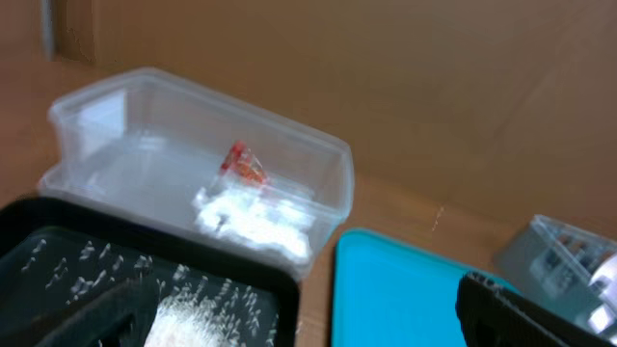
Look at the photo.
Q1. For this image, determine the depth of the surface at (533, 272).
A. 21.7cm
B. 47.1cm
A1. B.

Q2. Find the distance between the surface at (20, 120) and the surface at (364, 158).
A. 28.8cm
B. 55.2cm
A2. B.

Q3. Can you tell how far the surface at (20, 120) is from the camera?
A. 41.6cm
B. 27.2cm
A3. A.

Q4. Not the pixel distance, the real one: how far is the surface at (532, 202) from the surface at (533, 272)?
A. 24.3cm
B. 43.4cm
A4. A.

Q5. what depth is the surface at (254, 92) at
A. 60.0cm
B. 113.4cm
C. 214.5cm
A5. A.

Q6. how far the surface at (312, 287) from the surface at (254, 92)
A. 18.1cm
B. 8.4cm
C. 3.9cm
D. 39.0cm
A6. D.

